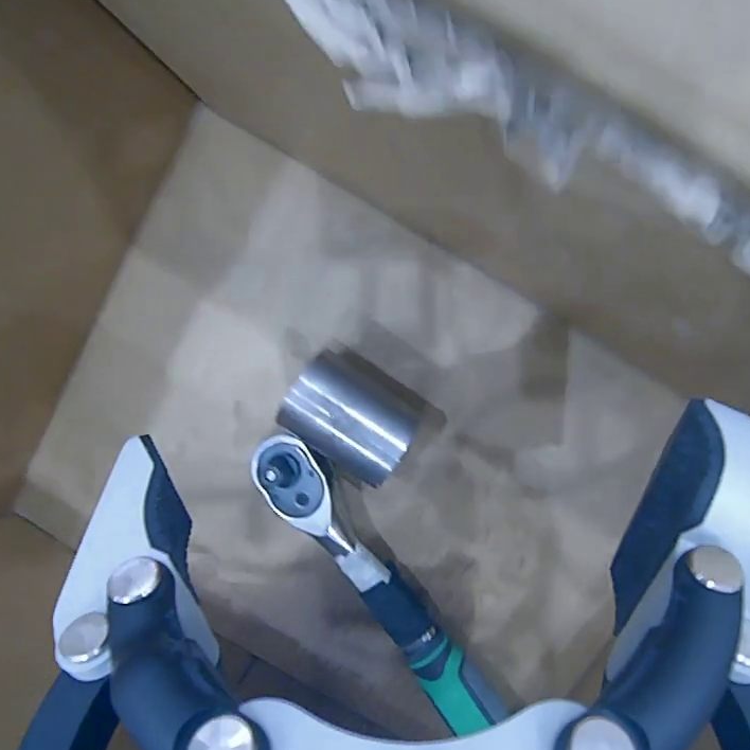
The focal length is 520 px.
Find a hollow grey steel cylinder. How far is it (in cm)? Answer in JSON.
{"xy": [345, 408], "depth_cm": 20.1}
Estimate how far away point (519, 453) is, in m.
0.233
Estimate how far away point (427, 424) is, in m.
0.231
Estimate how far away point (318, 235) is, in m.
0.222
